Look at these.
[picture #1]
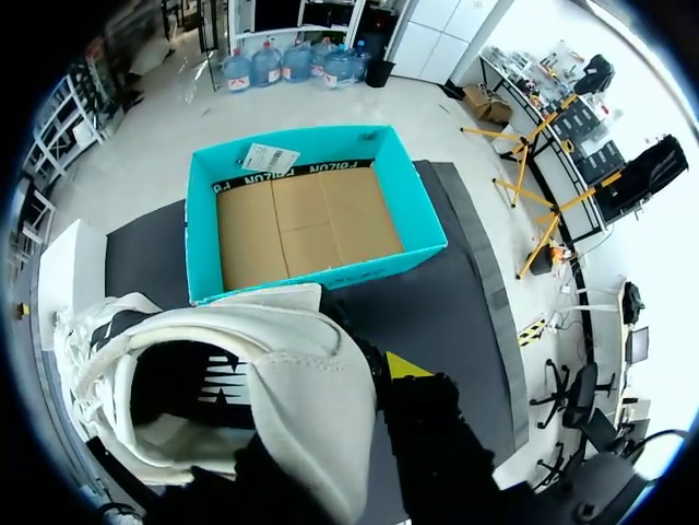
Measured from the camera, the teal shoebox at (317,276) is 302 mm away.
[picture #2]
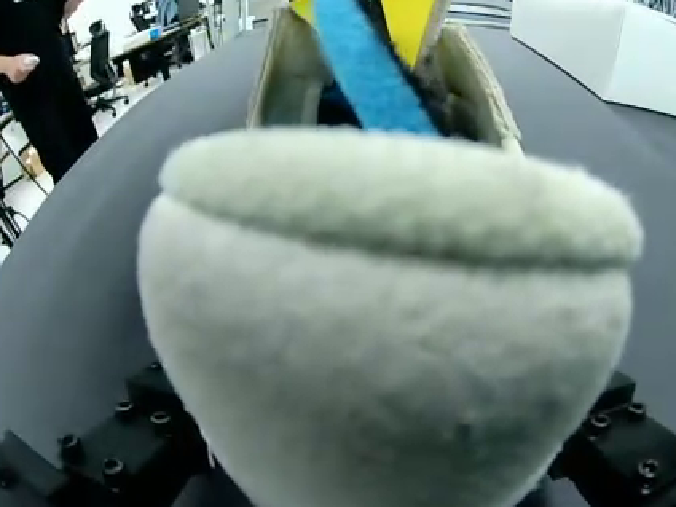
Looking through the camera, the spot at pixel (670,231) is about 148 mm away.
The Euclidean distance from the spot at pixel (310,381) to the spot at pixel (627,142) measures 367 mm.
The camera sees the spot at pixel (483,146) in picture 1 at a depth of 1983 mm.
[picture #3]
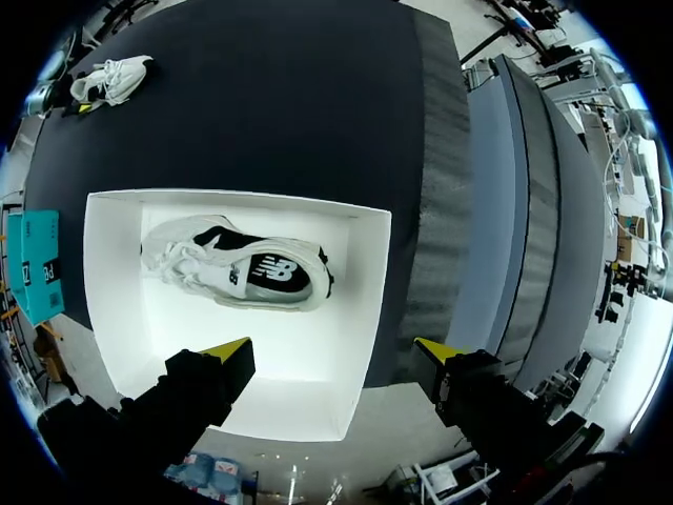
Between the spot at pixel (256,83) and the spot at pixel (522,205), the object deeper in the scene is the spot at pixel (522,205).
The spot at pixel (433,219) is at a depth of 362 mm.
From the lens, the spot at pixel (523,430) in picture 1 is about 470 mm away.
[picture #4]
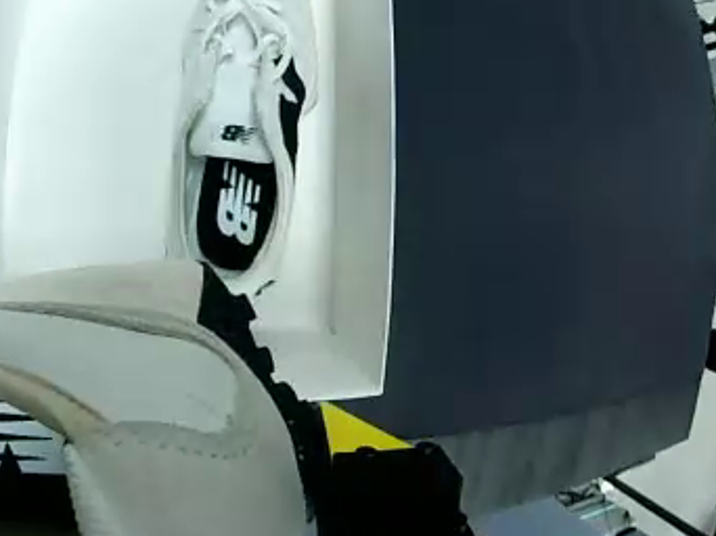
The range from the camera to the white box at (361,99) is 293 mm.
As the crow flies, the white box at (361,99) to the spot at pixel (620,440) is 589 mm.
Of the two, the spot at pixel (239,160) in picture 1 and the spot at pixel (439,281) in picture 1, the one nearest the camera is the spot at pixel (239,160) in picture 1.
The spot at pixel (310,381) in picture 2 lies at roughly 39 mm from the camera.
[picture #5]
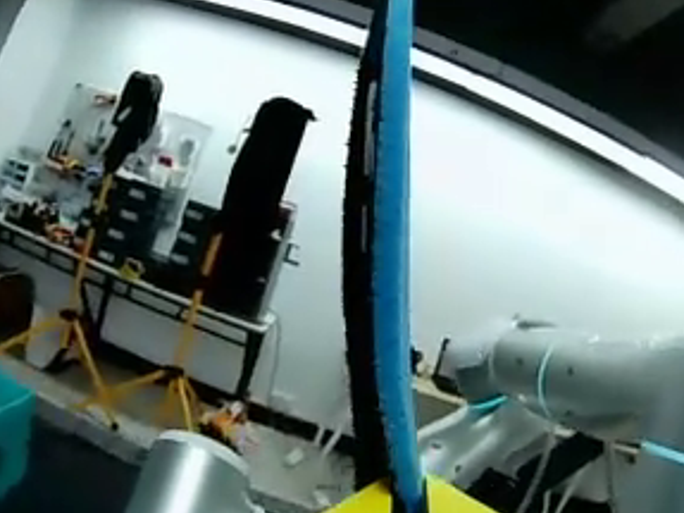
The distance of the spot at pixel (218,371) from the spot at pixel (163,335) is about 447 mm.
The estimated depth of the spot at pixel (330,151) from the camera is 3215 mm.
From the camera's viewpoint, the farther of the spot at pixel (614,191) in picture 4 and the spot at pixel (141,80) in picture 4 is the spot at pixel (614,191) in picture 4.
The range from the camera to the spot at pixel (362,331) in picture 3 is 244 mm.
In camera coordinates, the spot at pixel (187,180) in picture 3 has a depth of 286 mm.
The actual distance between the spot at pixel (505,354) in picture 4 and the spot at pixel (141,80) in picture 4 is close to 440 mm.
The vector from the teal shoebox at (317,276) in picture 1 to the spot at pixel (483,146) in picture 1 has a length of 2526 mm.
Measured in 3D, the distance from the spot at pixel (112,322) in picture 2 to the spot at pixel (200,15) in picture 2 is 2386 mm.
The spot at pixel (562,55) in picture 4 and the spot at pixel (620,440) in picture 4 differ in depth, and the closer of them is the spot at pixel (562,55) in picture 4.
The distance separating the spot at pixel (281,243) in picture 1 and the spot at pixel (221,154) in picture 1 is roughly 224 mm.
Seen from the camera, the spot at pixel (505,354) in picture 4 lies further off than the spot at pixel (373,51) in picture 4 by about 184 mm.
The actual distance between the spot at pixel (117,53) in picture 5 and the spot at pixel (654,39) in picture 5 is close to 3741 mm.
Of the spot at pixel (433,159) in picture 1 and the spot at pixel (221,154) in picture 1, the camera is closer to the spot at pixel (221,154) in picture 1.
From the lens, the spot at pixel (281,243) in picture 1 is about 448 mm away.
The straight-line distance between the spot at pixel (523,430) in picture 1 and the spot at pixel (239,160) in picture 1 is 1065 mm.
